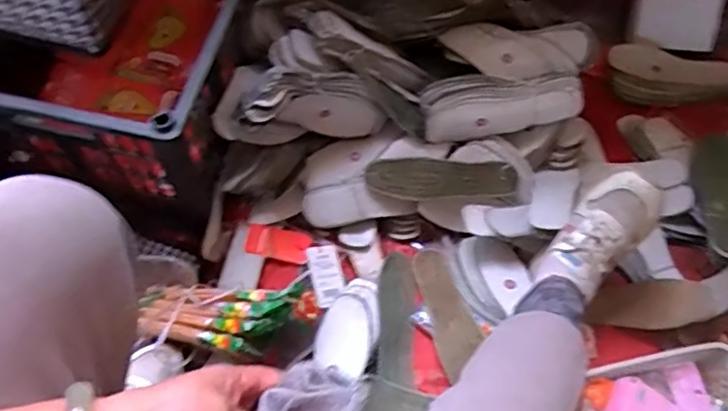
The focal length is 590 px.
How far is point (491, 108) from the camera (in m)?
0.860
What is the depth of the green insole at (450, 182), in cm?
87.2
